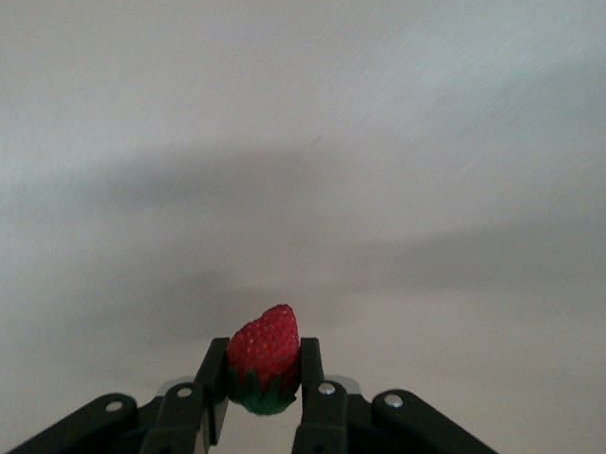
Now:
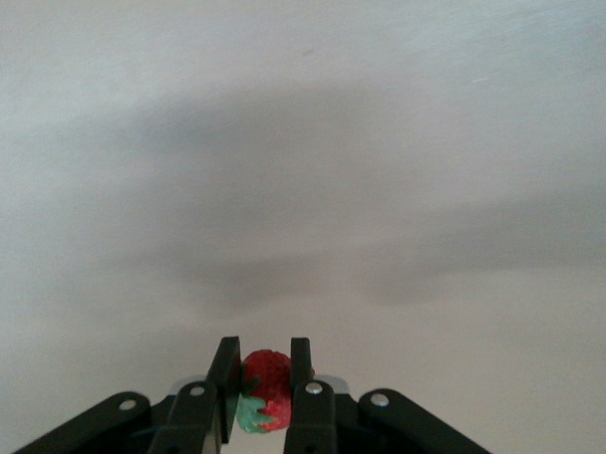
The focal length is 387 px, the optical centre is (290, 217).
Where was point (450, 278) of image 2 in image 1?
[452, 350]
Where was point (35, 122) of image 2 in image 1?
[47, 205]
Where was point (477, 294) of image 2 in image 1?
[479, 364]
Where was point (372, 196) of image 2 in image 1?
[378, 274]
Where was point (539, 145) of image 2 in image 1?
[525, 227]
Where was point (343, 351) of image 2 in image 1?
hidden
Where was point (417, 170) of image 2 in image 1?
[418, 250]
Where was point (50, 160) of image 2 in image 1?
[58, 242]
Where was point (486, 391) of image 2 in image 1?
out of view
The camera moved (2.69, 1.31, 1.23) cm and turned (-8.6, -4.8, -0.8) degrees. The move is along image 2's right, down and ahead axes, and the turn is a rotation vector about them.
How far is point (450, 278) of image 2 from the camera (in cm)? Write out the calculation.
Same point in image 1: (452, 350)
Lens distortion: small
With the camera's turn undone = (452, 350) rotated by (8.6, 4.8, 0.8) degrees = (483, 294)
Parallax in x = 483 − 450 = 33 px
Pixels from centre = 483 − 290 = 193 px
Depth = (focal length × move right − pixels from centre × move ahead) ÷ parallax = (387 × 2.69 − 193 × 1.23) ÷ 33 = (1041.03 − 237.39) ÷ 33 = 803.64 ÷ 33 = 24.4 cm
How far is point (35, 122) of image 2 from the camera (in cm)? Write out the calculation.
Same point in image 1: (47, 205)
Lens distortion: small
With the camera's turn undone = (47, 205) rotated by (8.6, 4.8, 0.8) degrees = (87, 145)
Parallax in x = 87 − 35 = 52 px
Pixels from centre = 87 − 290 = -203 px
Depth = (focal length × move right − pixels from centre × move ahead) ÷ parallax = (387 × 2.69 − (-203) × 1.23) ÷ 52 = (1041.03 − (-249.69)) ÷ 52 = 1290.72 ÷ 52 = 24.8 cm
